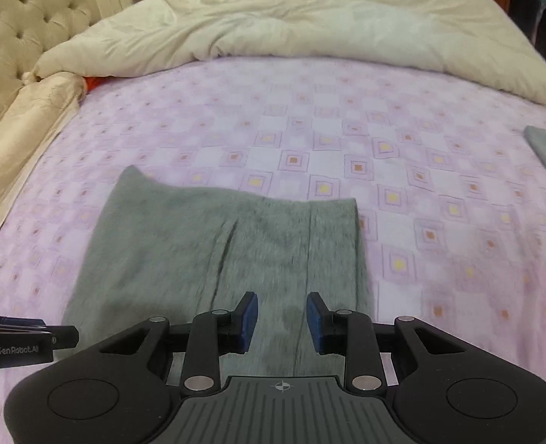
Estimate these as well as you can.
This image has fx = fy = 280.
Camera-to-point at x=192, y=96 range (cm)?
=> Roughly 52.8 cm from the viewpoint.
What's the z-distance of the purple checked sheet near x=361, y=125 from the camera (cm)?
=> It's about 41.1 cm away.
Let me know the depth of the cream duvet near x=285, y=22. Measure in cm.
=> 62.7 cm or so.
How far off is the point at x=314, y=122 from whoever took this picture (cm)?
=> 42.5 cm from the camera.
How far does the camera sit from the point at x=348, y=119 (cm)?
=> The depth is 42.3 cm.
Looking at this photo, what's the depth of the point at x=78, y=370 (cm)?
=> The depth is 5.4 cm.
